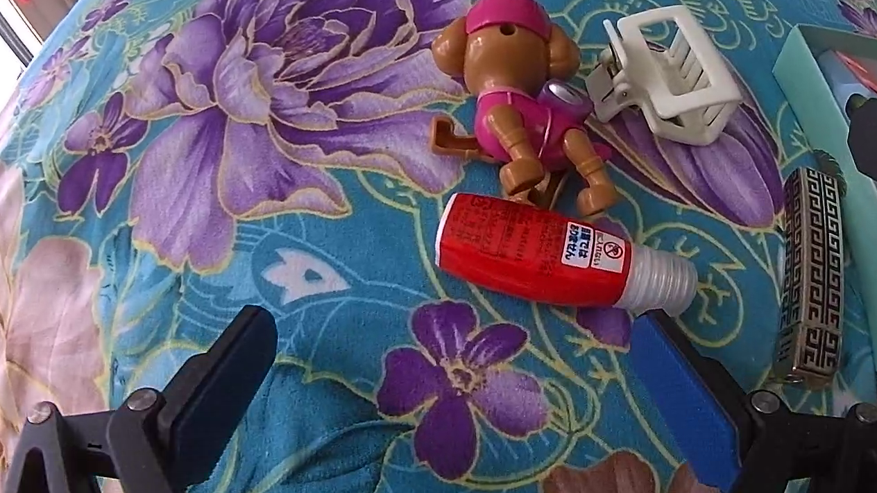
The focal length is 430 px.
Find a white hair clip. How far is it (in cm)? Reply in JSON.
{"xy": [664, 83], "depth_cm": 13.2}
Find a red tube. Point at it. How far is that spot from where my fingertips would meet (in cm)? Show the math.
Where the fingertips would meet: pixel (450, 295), depth ≈ 13.1 cm
Red tube: pixel (553, 250), depth ≈ 10.7 cm
Ahead = object depth - fingertip depth = 10.7 - 13.1 = -2.4 cm
Right of the fingertips ≈ 2.7 cm
Down from the fingertips ≈ -1.8 cm
Distance = sqrt(ahead^2 + right^2 + down^2) = sqrt((-2.4)^2 + 2.7^2 + (-1.8)^2) = 4.0 cm
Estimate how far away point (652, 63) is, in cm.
13.7
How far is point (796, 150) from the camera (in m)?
0.139
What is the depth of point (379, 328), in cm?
11.7
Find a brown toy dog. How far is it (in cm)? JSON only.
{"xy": [519, 105], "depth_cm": 12.6}
